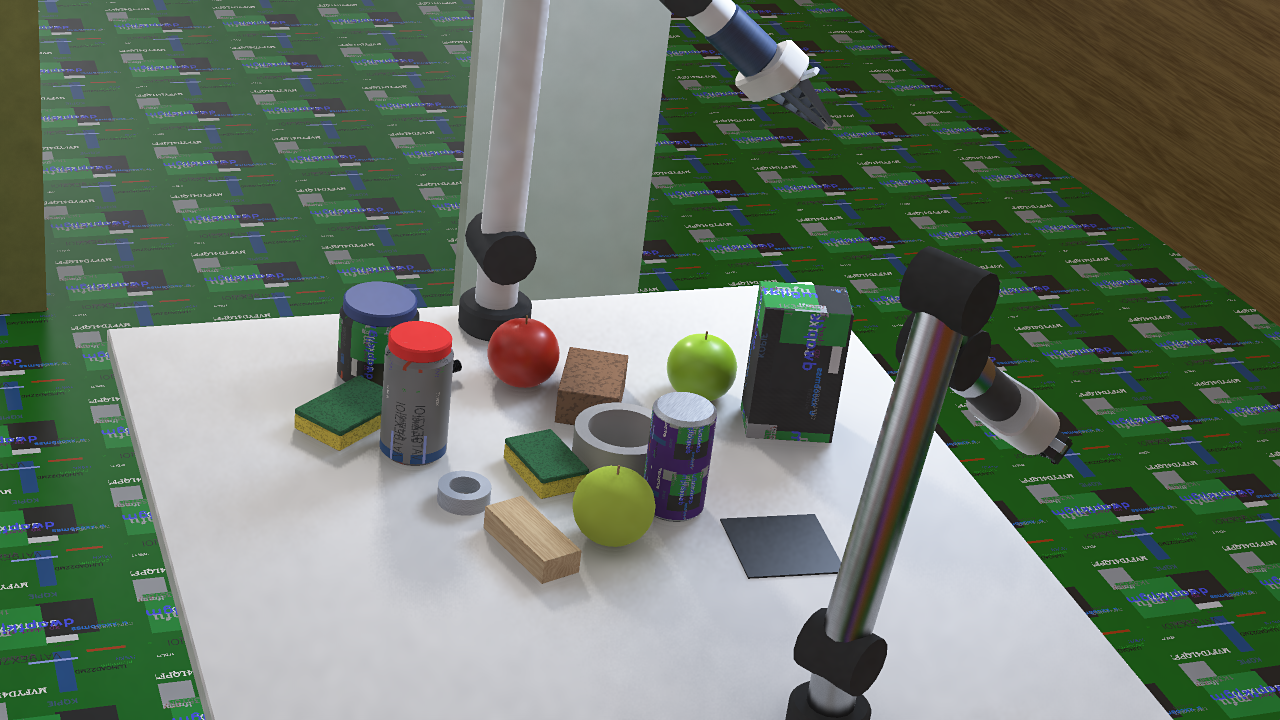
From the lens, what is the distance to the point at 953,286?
1.81 meters

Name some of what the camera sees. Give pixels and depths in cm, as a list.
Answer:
- tile (781, 546): 225.8 cm
- box (589, 382): 242.5 cm

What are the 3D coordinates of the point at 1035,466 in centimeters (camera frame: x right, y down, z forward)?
(75.5, 20.3, 421.3)

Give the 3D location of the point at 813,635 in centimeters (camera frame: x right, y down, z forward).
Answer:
(15.3, 24.3, 194.8)

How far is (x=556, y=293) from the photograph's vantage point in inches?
167.13

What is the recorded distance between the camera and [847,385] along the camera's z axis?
8.421ft

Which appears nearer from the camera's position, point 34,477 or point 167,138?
point 34,477

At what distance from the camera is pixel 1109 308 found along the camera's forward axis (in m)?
4.83

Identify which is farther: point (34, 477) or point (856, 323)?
point (856, 323)

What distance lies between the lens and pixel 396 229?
188.52 inches

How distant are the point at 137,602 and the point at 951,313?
2.08 metres

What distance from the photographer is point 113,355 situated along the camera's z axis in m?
2.46

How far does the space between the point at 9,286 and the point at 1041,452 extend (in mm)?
2689

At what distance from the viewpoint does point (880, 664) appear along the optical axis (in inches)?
77.31

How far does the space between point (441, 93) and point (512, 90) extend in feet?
10.08

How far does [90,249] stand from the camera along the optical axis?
4560 mm

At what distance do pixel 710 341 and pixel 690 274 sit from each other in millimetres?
2289

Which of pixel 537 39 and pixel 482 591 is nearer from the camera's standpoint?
pixel 482 591
